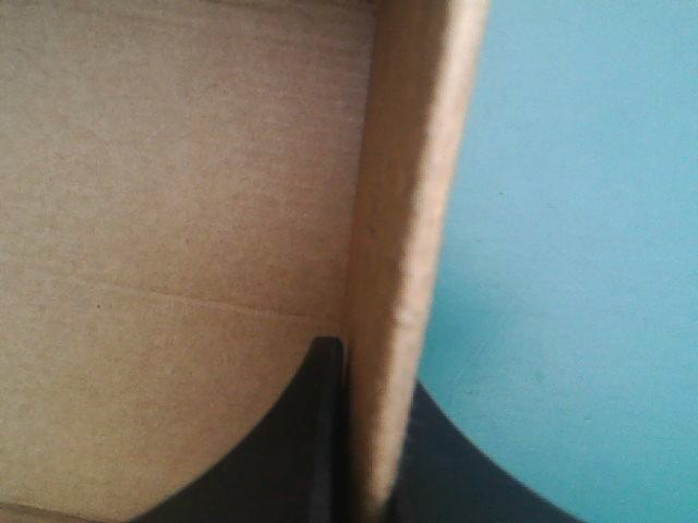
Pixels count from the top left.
the depth at the point at 303,240? In cm, please. Leave out the unit.
17.5

How far does the point at 678,404 lie from the point of view of this shot? In cm, please. Leave out the unit.
17.5

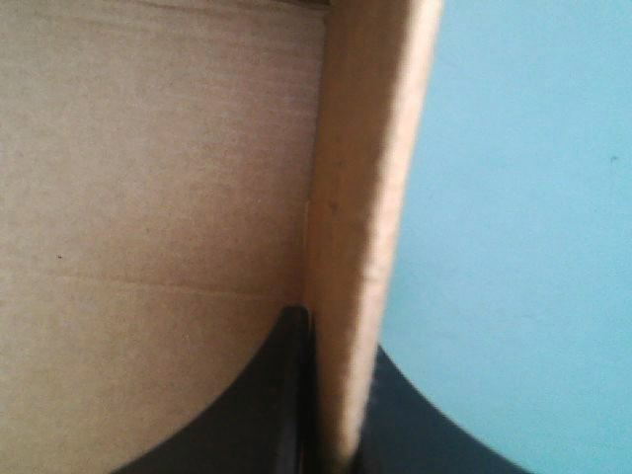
the depth at the point at 597,201? In cm, please. Leave out the unit.
17.9

How far does the point at 248,123 lie from the point of view of this shot? In cm, please. Leave out the unit.
15.5

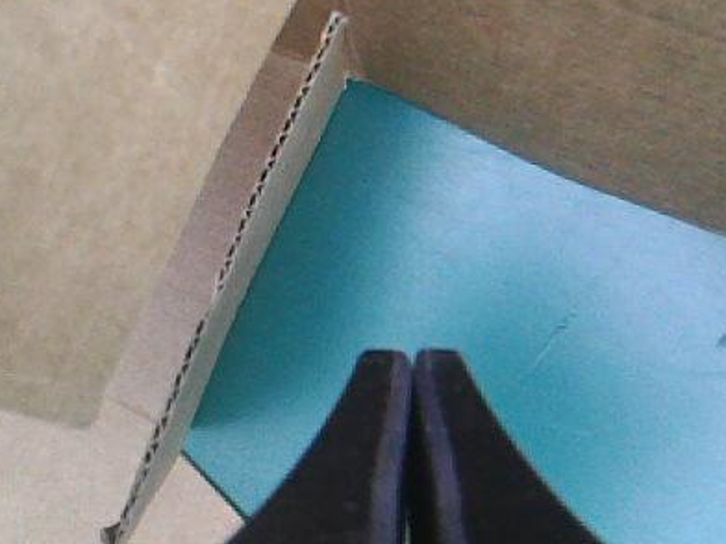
the depth at the point at 504,189? In cm, please. Leave out the unit.
22.1

How far does the point at 536,435 lie from the point of view of this shot? In cm, please. Leave out the unit.
21.9

